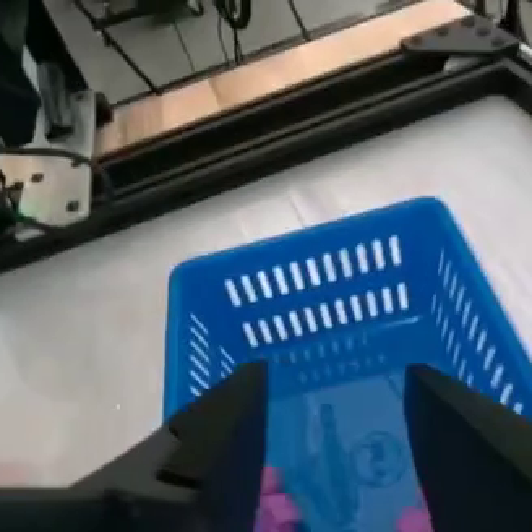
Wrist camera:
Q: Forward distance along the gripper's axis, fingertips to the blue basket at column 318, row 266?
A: The blue basket at column 318, row 266 is 12.1 centimetres ahead.
